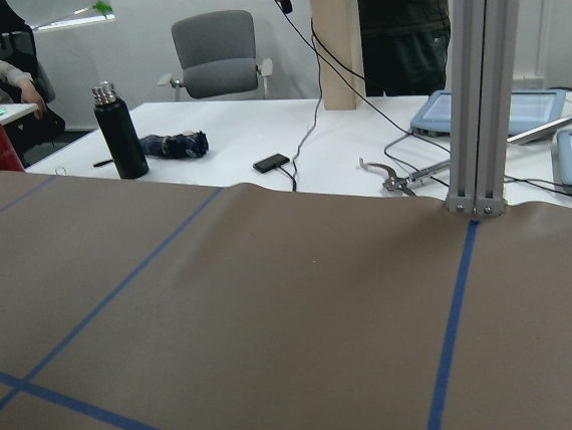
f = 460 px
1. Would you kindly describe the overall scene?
A brown surface marked with blue lines fills the foreground, with an upright metal post standing at its far edge. Behind it is a white table holding various items and cables. Further back there is an office chair, and part of a seated person shows at the left edge.
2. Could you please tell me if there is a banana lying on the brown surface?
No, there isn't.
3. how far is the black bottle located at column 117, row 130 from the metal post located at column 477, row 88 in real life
80.8 centimeters
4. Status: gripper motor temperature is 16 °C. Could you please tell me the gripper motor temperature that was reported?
16 °C
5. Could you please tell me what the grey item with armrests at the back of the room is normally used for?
It is normally used for sitting on.
